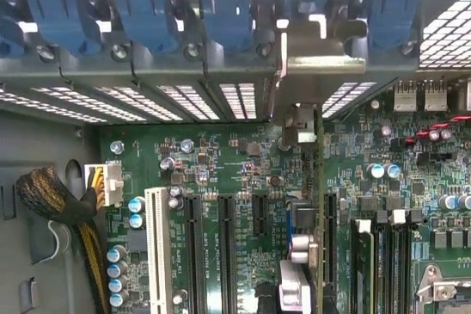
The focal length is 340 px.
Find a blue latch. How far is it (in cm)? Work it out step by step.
Position in the image: (147, 15)
Edges: (122, 21), (171, 10)
Size in the image = sqrt((171 - 122)^2 + (21 - 10)^2) = 50 px
Real size ≈ 1.2 cm
Distance from the camera = focal length * real size / size in the image = 340 * 1.2 / 50 = 8.2 cm
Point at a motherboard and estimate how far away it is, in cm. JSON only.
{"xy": [232, 161], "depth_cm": 20.5}
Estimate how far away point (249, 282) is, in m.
0.210
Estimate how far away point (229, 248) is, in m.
0.207
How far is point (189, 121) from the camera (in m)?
0.197
